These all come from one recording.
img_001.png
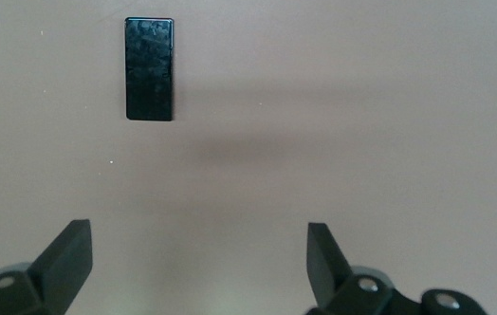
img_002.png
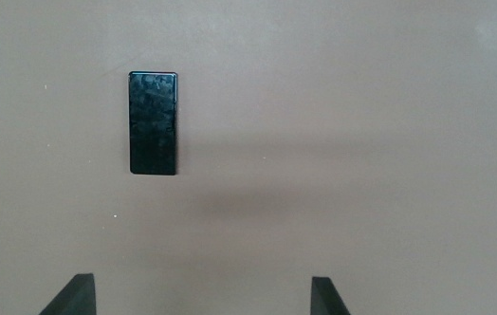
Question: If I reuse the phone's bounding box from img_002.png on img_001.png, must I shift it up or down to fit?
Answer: Up

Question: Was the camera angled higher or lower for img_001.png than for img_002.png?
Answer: Lower

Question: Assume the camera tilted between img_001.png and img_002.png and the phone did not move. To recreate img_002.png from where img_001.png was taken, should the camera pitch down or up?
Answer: Up

